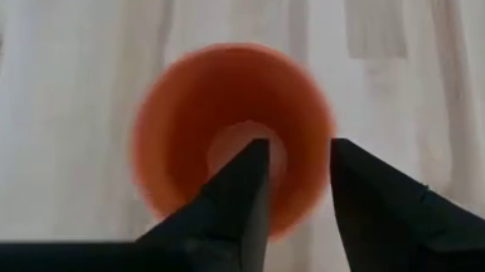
**The small orange cup located at (229, 134) sideways from the fingers: how far?**
left: 28mm

**Distance the end effector must still advance to draw even with the small orange cup located at (229, 134)?**
84mm

